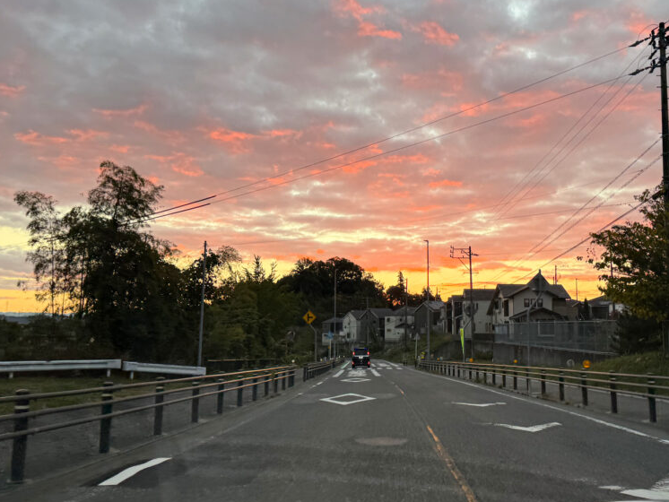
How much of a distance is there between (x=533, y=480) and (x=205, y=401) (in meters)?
12.9

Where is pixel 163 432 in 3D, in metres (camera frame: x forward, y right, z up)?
(10.86, -3.18, -3.39)

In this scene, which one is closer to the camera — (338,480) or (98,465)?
(338,480)

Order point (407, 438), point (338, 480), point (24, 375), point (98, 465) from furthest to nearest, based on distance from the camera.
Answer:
point (24, 375)
point (407, 438)
point (98, 465)
point (338, 480)

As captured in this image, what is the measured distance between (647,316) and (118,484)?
2163cm

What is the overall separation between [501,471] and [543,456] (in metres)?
1.33

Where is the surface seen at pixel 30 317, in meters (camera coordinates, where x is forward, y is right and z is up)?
(34.47, -17.62, -3.93)

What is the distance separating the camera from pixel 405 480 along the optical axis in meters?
6.56

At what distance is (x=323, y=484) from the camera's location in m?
6.34

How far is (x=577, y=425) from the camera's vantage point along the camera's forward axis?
11.5 meters

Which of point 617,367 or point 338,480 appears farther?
point 617,367

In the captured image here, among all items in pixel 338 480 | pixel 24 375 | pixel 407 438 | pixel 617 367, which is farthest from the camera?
pixel 24 375

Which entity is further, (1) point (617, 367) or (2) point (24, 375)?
(2) point (24, 375)

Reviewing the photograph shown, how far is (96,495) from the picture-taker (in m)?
6.16

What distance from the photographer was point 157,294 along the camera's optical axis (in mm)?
38099

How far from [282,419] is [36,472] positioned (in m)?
6.26

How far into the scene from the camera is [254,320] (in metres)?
60.0

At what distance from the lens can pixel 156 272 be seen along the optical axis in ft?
123

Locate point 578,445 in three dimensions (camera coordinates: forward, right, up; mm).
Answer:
(8983, 3876, -3099)

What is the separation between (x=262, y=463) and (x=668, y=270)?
794 inches

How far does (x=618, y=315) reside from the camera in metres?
33.2

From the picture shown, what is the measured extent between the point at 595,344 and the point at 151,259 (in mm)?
27469

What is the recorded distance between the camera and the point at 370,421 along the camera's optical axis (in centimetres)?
1242
